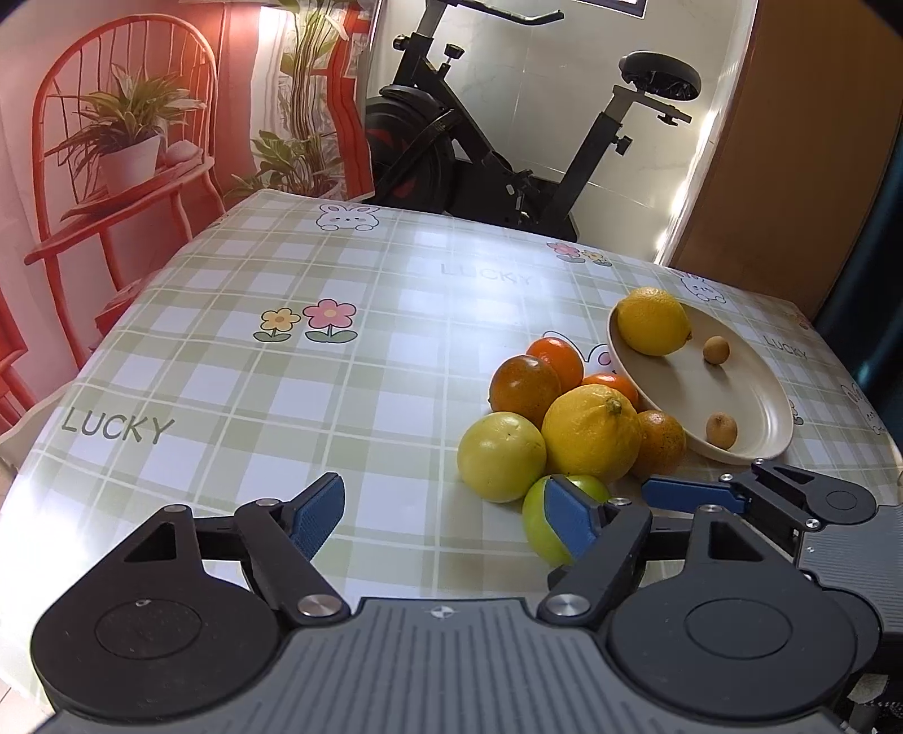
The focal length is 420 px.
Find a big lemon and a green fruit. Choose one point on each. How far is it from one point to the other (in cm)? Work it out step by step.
Big lemon: at (591, 429), depth ≈ 19.3 cm
Green fruit: at (503, 449), depth ≈ 19.7 cm
Gap in the image plane ≈ 4.3 cm
Depth gap = 19.7 - 19.3 = 0.4 cm
Total distance = √(gap in the image plane² + depth gap²) = √(4.3² + 0.4²) = 4.3 cm
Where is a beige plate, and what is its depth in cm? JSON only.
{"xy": [678, 383], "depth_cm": 31.2}
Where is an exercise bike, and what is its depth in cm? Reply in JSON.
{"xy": [415, 118], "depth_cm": 101.6}
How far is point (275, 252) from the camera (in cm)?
36.8
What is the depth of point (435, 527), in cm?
20.4
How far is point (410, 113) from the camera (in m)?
1.013
